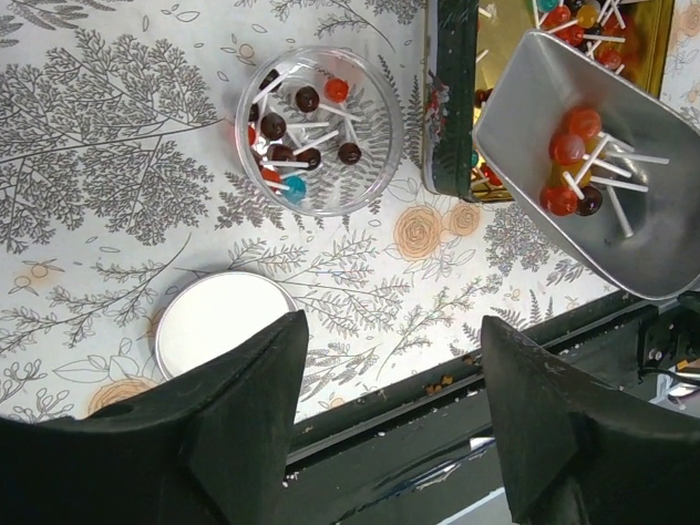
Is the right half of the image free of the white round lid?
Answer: yes
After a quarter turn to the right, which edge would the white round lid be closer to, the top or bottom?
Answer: top
